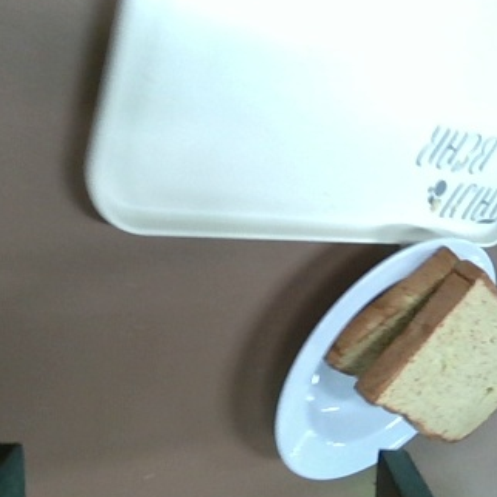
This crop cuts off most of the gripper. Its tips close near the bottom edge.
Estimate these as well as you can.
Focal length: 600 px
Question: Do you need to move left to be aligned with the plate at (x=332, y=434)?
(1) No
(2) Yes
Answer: (1)

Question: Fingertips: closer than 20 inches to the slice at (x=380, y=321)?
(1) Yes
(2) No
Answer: (1)

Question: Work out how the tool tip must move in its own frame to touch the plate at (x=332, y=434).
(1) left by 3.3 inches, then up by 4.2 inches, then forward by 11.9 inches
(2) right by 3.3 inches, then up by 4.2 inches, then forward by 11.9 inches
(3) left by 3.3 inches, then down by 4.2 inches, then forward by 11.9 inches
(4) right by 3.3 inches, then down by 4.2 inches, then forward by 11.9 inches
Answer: (4)

